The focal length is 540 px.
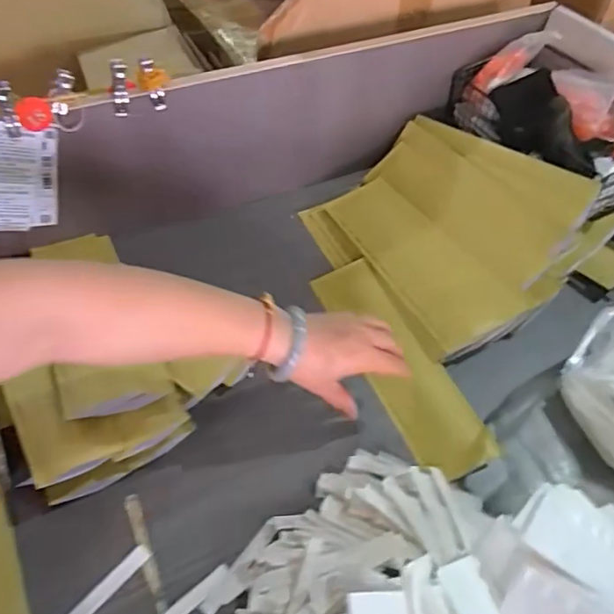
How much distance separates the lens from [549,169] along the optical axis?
0.669 meters

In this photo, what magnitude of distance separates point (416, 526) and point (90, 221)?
1.679 ft

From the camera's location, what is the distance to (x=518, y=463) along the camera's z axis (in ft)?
1.882

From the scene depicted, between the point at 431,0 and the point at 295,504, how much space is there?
70.5 cm

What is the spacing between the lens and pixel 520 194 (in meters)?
0.673

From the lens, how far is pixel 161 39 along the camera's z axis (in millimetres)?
920

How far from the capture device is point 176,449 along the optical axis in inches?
21.29

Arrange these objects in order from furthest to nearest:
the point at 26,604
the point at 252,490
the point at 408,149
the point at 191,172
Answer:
the point at 408,149 > the point at 191,172 > the point at 252,490 > the point at 26,604

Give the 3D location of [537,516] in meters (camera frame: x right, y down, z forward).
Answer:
(0.176, 0.160, 0.437)

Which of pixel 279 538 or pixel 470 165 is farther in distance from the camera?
pixel 470 165

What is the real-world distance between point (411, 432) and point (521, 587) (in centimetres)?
18.5

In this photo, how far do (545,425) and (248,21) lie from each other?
74.2 cm

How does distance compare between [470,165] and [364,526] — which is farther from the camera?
[470,165]

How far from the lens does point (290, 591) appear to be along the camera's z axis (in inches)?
17.88

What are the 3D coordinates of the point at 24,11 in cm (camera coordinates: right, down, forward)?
(-51.6, -53.9, 92.5)

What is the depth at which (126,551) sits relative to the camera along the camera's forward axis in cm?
48.0

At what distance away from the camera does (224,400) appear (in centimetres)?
57.8

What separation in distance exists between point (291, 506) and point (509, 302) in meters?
0.330

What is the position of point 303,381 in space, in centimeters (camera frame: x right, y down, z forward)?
(-0.4, 6.7, 49.6)

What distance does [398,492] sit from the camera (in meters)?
0.518

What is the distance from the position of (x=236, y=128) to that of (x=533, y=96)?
403 mm

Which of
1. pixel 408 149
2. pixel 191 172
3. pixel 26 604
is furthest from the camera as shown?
pixel 408 149
